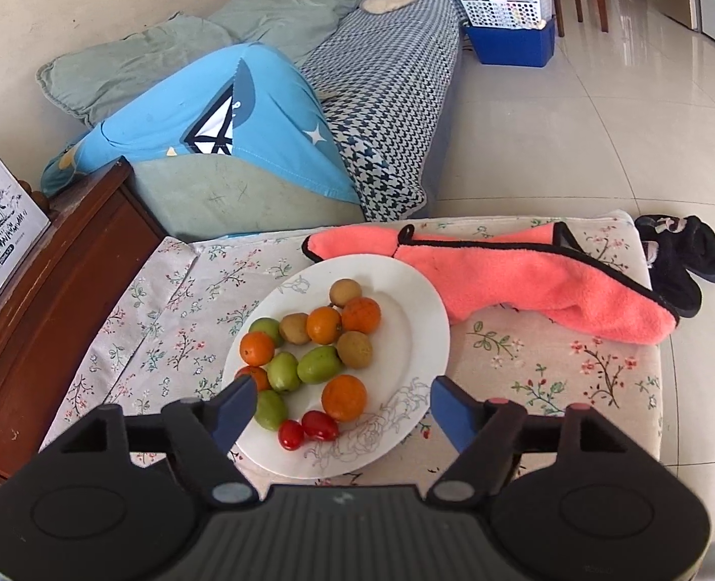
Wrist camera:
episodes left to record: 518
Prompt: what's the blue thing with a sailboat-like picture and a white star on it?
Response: it looks like a printed piece of fabric, maybe a blanket or cushion cover.

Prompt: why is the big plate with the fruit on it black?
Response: it's not black, it's white

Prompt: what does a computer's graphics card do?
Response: it handles the work of drawing images and video for the screen.

Prompt: Would you say the blue cover at 226,121 is behind the white plate at 413,303, depth-wise, from the camera's view? True or false?
Response: True

Prompt: What distance separates the pink cloth at 550,277 from the camera? I need it in cm. Roughly is fine. Just the number.
Response: 25

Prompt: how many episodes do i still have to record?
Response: you still have 518 episodes to record.

Prompt: distance from camera to the spot at 487,46? I need it in cm. Roughly is fine. Just the number.
Response: 134

Prompt: What depth does the camera see the spot at 37,295 at? I need it in cm. Roughly is fine. Just the number.
Response: 34

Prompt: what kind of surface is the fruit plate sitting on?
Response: a pale cloth with a floral print

